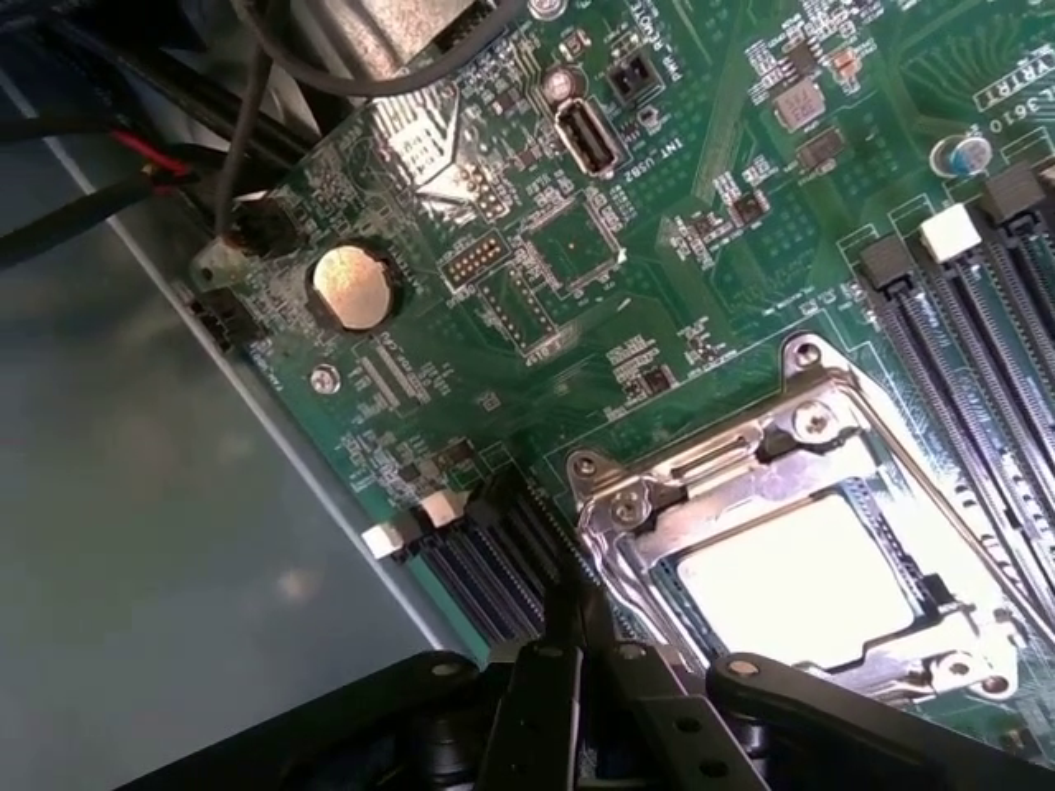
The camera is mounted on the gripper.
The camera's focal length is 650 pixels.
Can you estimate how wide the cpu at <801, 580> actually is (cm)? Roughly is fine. roughly 4 cm
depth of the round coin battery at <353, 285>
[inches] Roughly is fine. Depth: 6 in.
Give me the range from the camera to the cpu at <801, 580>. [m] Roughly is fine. Looks like 0.15 m.
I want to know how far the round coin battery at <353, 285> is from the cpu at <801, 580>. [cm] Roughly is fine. 12 cm
